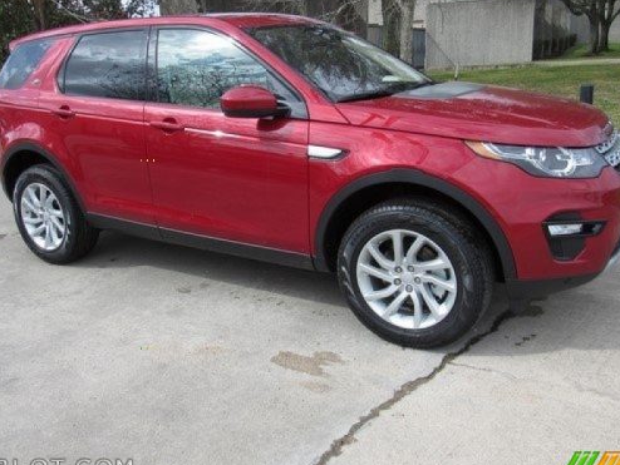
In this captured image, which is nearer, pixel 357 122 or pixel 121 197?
pixel 357 122

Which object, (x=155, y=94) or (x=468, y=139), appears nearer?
(x=468, y=139)

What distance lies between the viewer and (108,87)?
4.43 metres

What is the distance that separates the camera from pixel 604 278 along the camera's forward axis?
4370 millimetres

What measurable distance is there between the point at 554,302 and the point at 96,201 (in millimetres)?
3083

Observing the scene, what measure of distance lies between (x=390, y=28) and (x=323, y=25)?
363 inches

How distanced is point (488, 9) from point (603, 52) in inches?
439

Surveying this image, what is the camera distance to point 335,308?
4.08 m

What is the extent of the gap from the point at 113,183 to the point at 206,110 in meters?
0.98

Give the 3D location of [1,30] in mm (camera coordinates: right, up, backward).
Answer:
(-6478, 4247, -13673)

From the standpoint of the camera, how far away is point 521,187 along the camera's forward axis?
3119 mm

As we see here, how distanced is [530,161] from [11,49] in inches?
164

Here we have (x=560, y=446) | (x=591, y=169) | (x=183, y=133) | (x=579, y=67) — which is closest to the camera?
(x=560, y=446)

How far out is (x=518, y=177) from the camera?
3.12 metres

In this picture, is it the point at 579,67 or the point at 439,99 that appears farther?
the point at 579,67

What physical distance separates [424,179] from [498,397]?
1.07 meters

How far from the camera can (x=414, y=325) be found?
11.4 feet

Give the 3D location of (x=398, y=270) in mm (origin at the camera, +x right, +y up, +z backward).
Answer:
(457, -194, -3471)

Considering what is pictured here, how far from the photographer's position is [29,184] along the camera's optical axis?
4.97 m

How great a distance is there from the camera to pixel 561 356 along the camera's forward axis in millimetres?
3415

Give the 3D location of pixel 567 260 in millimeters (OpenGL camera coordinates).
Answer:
(1225, -130, -3205)

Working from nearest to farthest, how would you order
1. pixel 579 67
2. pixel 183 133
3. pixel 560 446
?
pixel 560 446, pixel 183 133, pixel 579 67

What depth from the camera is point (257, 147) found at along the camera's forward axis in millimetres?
3703
